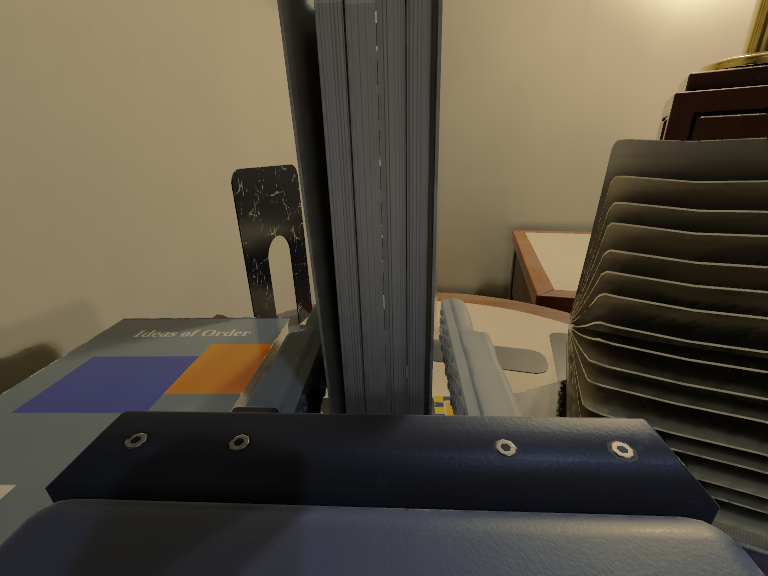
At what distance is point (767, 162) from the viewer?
155 mm

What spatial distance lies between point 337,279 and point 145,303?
0.582m

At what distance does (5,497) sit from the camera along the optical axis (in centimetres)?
19.4

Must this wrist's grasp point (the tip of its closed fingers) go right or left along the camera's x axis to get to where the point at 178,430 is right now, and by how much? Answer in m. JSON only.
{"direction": "left", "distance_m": 0.044}

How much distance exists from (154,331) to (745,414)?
44.5 centimetres

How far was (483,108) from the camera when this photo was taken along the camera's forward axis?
0.966 m

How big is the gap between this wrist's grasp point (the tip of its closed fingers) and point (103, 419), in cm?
23.1

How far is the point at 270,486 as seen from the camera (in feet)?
0.197

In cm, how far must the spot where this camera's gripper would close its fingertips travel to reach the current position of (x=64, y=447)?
23.2

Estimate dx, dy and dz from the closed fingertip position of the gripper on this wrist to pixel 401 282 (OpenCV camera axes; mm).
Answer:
(1, -15, -88)

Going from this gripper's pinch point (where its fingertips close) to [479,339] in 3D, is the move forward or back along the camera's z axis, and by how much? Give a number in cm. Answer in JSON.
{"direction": "back", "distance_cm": 3.9}

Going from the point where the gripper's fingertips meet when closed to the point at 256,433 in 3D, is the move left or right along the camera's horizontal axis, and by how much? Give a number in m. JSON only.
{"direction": "left", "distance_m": 0.028}

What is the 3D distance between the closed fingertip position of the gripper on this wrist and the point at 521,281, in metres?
0.764

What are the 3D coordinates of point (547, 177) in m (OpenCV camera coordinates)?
(0.451, -0.305, 0.987)

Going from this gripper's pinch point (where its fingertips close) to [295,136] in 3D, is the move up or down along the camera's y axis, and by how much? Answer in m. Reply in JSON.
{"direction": "up", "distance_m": 0.041}

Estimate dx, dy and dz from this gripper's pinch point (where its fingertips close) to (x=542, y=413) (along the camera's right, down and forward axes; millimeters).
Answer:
(89, 59, 44)

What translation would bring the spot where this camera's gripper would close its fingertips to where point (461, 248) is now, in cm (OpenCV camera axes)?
(23.9, -13.7, 95.2)

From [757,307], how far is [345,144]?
17.8 centimetres

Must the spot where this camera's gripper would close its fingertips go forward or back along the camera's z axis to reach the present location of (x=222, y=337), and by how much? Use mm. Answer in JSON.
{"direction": "forward", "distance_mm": 195}

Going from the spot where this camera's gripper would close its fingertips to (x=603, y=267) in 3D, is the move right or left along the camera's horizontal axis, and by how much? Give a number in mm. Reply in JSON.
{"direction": "right", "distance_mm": 99}
